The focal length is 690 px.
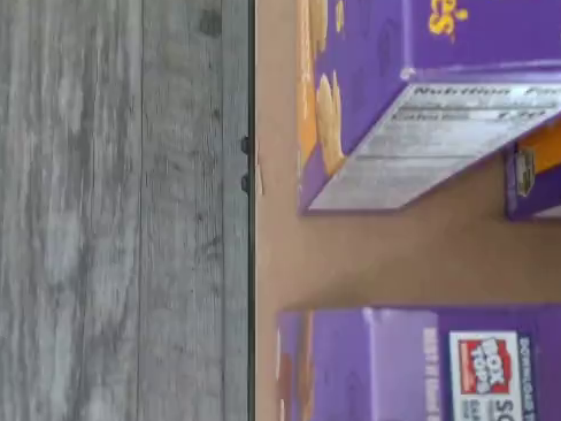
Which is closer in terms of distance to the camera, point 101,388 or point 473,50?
point 473,50

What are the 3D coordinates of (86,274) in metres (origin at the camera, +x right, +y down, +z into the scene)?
(-0.108, 0.036, 0.386)

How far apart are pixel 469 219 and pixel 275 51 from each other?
12.6 centimetres

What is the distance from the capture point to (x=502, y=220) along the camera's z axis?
0.34m

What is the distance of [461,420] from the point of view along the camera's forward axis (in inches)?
4.88

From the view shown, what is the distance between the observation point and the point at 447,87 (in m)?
0.14

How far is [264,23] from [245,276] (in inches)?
5.50

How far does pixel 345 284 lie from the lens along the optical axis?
32.9cm

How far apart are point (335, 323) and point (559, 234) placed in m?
0.22

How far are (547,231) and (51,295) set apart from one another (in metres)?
0.26

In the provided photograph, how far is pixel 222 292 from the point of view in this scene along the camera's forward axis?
0.39 m

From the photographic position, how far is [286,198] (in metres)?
0.34

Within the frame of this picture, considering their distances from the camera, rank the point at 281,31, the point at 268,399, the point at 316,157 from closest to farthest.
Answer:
the point at 316,157
the point at 268,399
the point at 281,31

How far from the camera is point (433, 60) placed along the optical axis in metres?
0.14

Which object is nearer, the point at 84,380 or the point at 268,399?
the point at 268,399

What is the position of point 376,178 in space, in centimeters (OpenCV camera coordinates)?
(3.3, -1.1, 24.1)

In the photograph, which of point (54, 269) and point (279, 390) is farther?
point (54, 269)

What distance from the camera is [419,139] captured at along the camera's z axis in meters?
0.19

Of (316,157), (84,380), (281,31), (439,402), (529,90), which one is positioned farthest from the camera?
(84,380)

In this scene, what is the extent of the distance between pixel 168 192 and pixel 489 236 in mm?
178

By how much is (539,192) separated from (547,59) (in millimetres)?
176

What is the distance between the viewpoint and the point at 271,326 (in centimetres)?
32.4

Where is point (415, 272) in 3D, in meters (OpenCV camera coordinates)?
(0.065, 0.029, 0.331)
